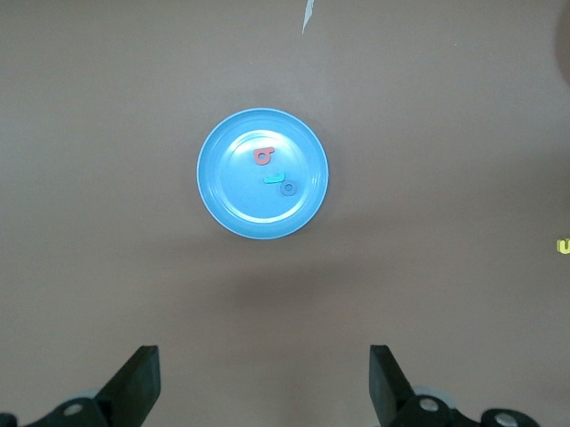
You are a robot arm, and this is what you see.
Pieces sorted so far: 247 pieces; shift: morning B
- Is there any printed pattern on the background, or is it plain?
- Plain, with soft shadows
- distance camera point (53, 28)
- Roughly 52.1 cm from the viewpoint.
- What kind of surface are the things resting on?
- They are on a smooth, brownish-grey surface.
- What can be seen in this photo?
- blue plate, small red, green, blue and yellow pieces, black gripper fingers
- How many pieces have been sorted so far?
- So far, 247 pieces have been sorted.
